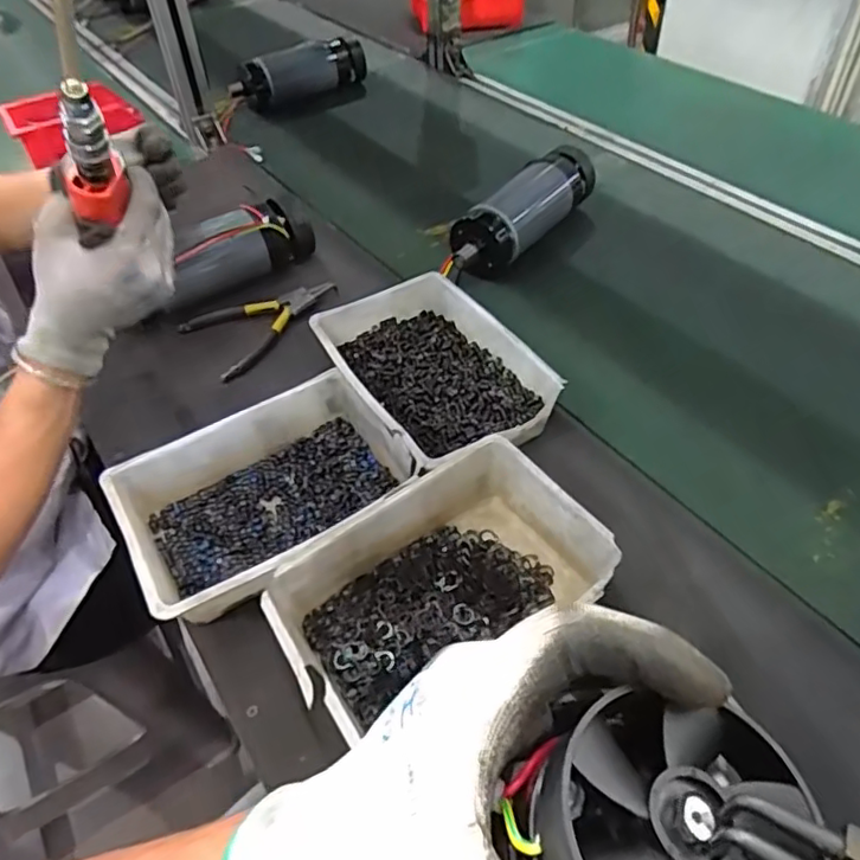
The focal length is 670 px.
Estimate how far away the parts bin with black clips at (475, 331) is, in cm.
58.4
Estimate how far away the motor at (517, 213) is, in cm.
76.5
